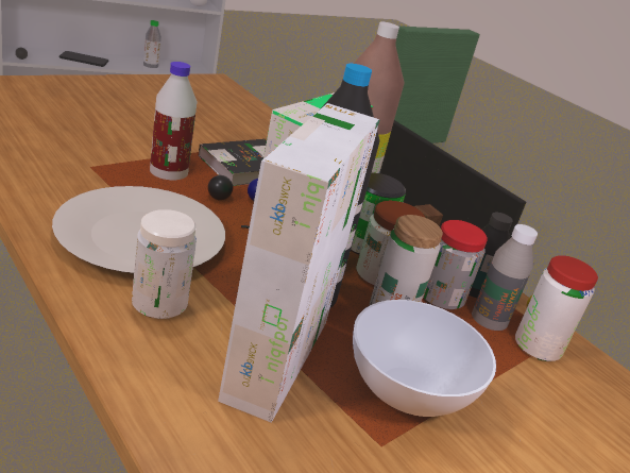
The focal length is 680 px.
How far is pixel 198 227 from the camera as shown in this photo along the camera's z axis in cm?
97.5

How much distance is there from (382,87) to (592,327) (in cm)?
194.2

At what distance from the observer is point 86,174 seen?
1.063 m

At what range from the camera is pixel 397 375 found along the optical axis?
793mm

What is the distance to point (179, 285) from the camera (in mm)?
780

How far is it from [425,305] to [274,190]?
31.8 cm

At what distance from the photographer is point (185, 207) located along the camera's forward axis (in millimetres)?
1009

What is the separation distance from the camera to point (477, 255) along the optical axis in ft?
2.944

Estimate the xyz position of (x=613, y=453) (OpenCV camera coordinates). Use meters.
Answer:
(0.338, 0.245, 0.759)

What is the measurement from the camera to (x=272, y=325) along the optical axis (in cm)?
64.1

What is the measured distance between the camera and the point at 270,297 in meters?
0.627

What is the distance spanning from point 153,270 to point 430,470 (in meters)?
0.366

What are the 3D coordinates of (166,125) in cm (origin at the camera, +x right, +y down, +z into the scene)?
(-23.2, -17.2, 105.7)

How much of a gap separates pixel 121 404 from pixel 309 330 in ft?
0.677

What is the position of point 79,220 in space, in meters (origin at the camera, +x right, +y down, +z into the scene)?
(-0.321, -0.022, 0.927)

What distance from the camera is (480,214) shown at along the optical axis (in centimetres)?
277.6

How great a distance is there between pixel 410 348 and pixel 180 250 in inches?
11.83

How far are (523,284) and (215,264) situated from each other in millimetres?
414
